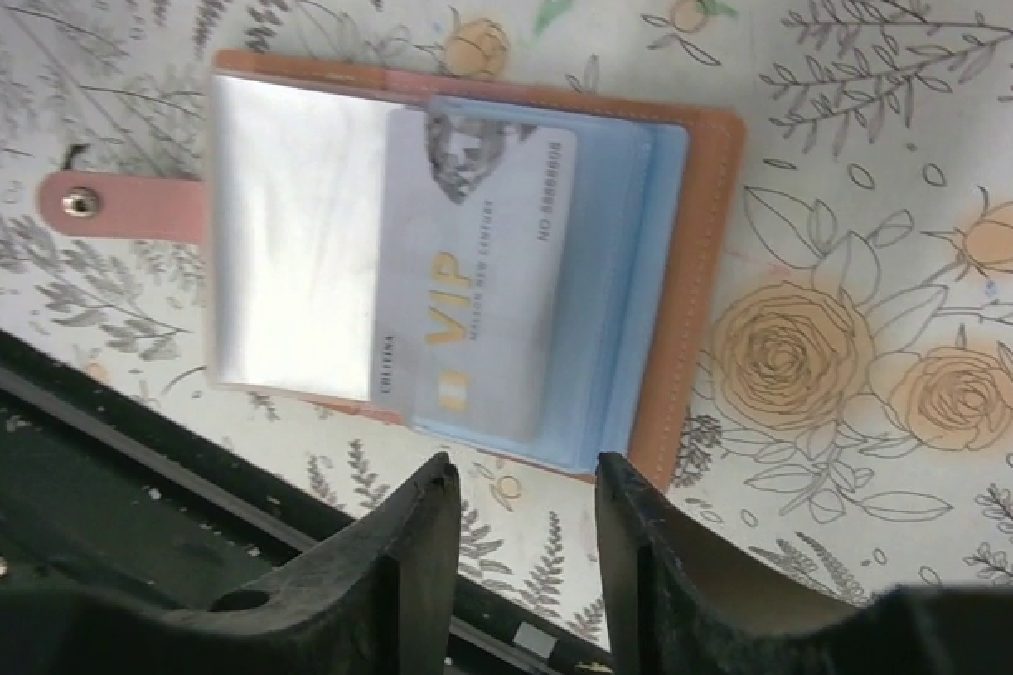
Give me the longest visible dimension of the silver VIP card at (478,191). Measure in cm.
8.5 cm

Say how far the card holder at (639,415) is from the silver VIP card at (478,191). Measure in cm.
7.4 cm

